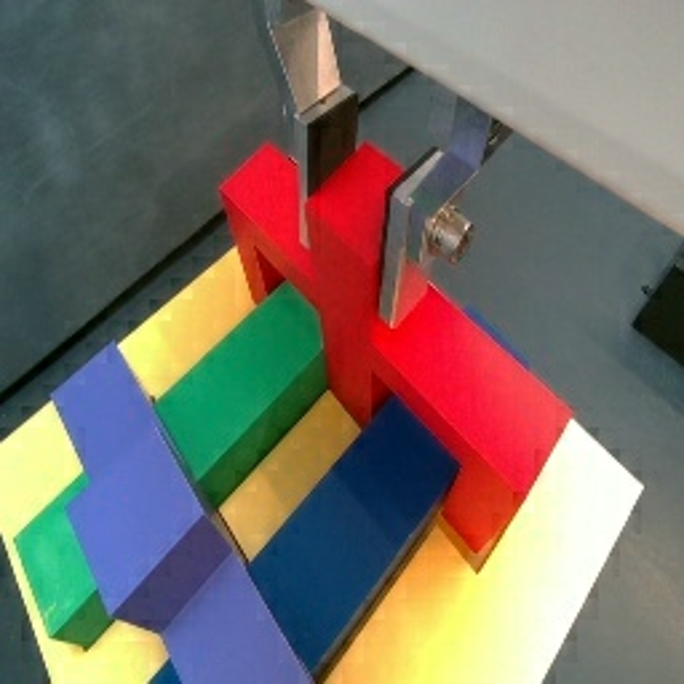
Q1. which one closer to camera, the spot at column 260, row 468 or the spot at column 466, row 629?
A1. The spot at column 466, row 629

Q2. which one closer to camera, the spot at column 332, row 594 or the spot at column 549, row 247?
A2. The spot at column 332, row 594

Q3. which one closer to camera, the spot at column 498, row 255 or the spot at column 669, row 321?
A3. The spot at column 669, row 321

